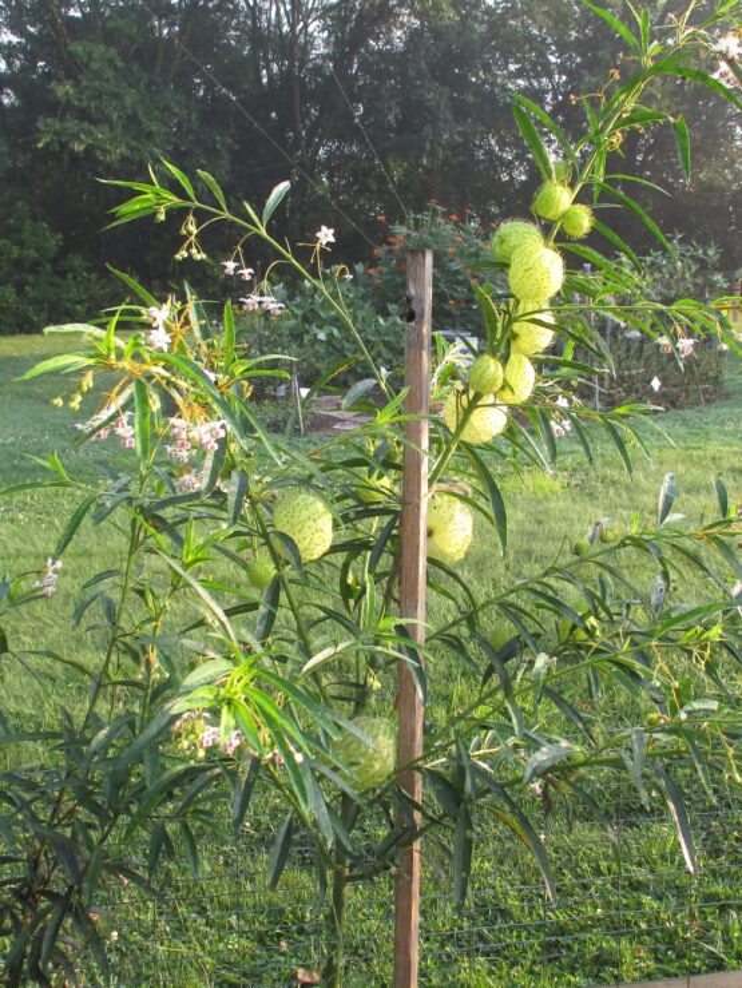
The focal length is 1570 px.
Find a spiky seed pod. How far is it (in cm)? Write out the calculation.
Location: (304, 522)
Edges: (285, 491), (322, 554)
Apparent size = √((322 − 285)² + (554 − 491)²) = 73 px
Physical size ≈ 6.8 cm
Distance from the camera = focal length × physical size / apparent size = 1570 × 6.8 / 73 = 146.2 cm
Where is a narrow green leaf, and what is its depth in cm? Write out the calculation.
Location: (463, 853)
Edges: (460, 908), (464, 802)
Apparent size = √((464 − 460)² + (908 − 802)²) = 106 px
Physical size ≈ 10.4 cm
Distance from the camera = focal length × physical size / apparent size = 1570 × 10.4 / 106 = 154.0 cm
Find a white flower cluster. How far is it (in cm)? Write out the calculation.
Location: (194, 437)
Edges: (166, 447), (226, 429)
Apparent size = √((226 − 166)² + (447 − 429)²) = 63 px
Physical size ≈ 5.2 cm
Distance from the camera = focal length × physical size / apparent size = 1570 × 5.2 / 63 = 129.6 cm
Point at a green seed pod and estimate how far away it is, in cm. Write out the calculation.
Location: (448, 527)
Edges: (444, 491), (449, 562)
Apparent size = √((449 − 444)² + (562 − 491)²) = 71 px
Physical size ≈ 7.3 cm
Distance from the camera = focal length × physical size / apparent size = 1570 × 7.3 / 71 = 161.4 cm
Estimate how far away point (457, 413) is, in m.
1.502
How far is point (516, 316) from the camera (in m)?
1.457
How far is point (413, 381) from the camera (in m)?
1.549
